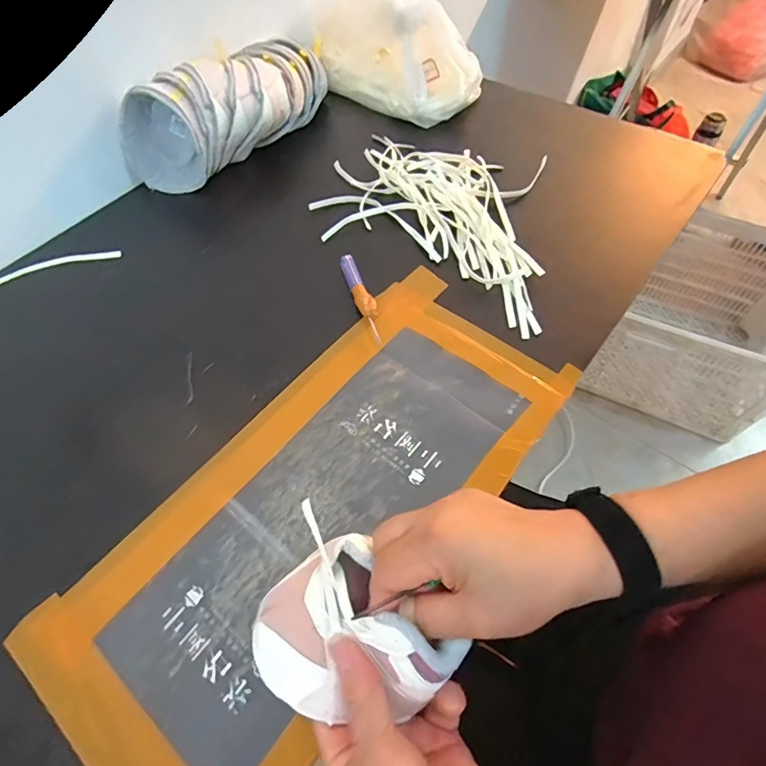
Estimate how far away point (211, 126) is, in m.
0.54
